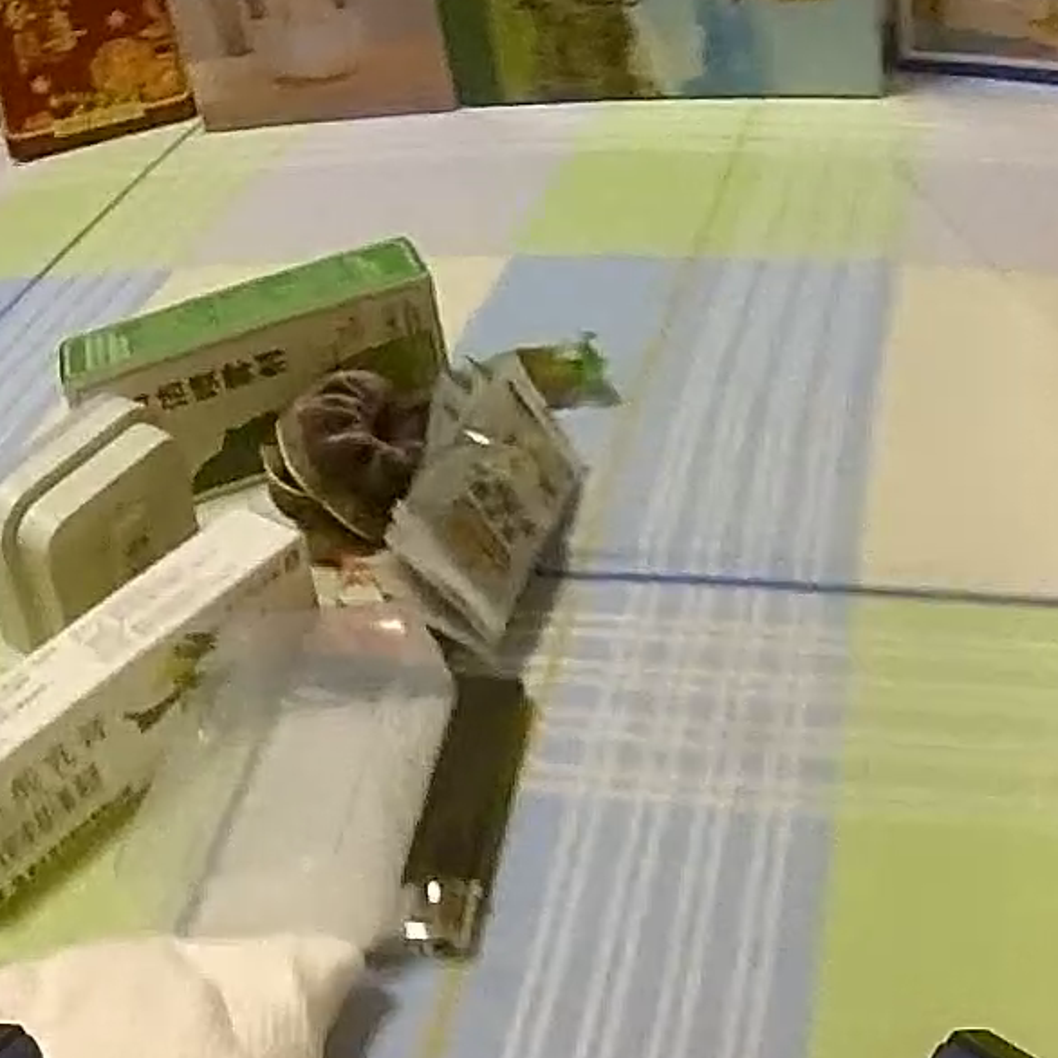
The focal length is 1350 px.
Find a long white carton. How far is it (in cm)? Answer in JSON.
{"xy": [91, 733], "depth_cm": 32.8}
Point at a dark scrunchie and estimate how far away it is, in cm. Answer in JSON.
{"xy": [345, 450], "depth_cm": 37.2}
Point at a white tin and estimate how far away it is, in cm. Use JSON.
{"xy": [78, 535], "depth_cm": 35.2}
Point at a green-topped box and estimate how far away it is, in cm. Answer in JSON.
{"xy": [255, 334], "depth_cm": 39.3}
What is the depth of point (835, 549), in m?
0.365
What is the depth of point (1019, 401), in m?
0.397
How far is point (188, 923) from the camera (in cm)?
31.2
